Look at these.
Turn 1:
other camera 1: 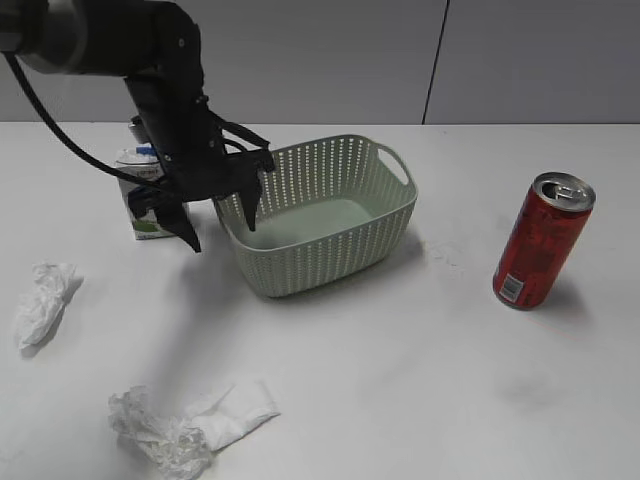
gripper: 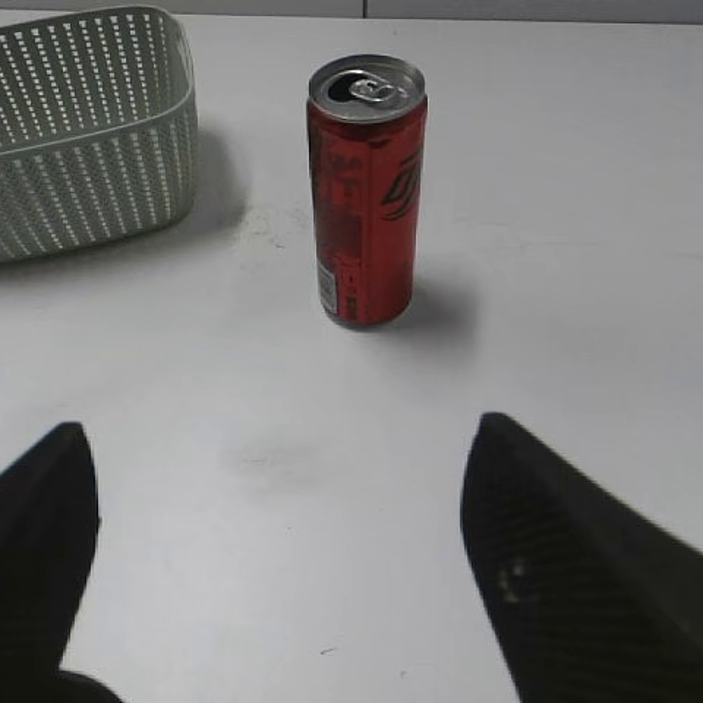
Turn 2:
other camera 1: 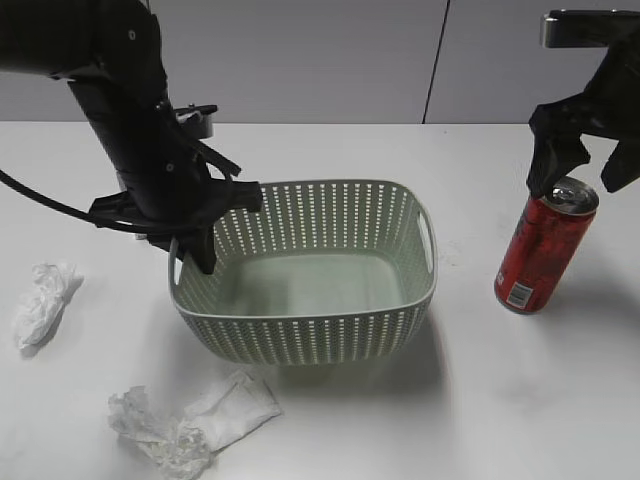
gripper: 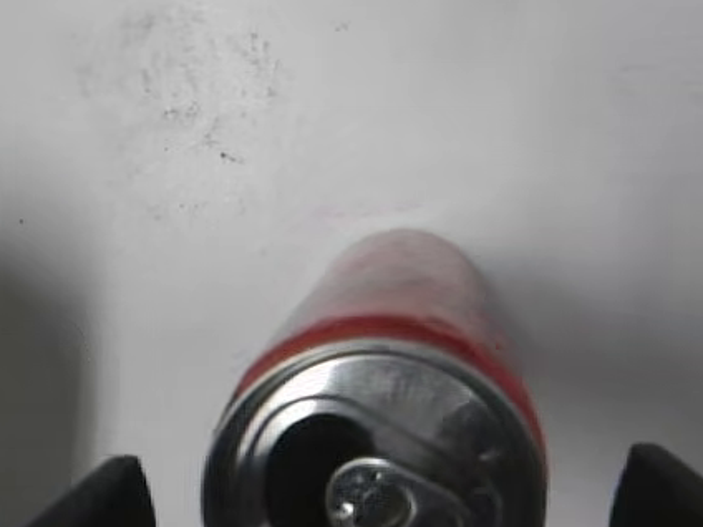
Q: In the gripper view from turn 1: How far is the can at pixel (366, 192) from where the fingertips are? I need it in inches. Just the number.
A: 8.8
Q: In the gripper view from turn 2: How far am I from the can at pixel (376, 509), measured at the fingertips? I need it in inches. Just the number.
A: 0.2
